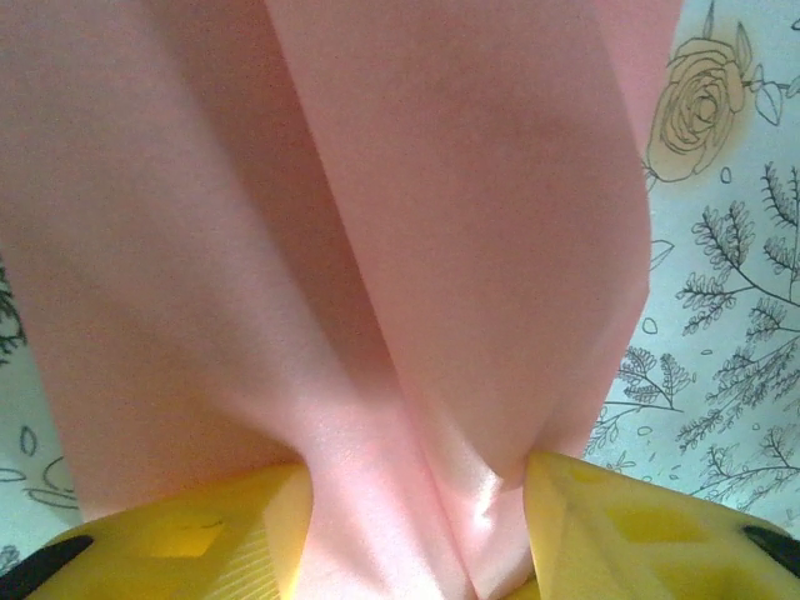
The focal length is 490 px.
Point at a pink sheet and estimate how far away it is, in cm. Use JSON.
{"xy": [338, 234], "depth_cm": 7.5}
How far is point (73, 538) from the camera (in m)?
0.06
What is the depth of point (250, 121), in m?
0.06
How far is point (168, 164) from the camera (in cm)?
6.1
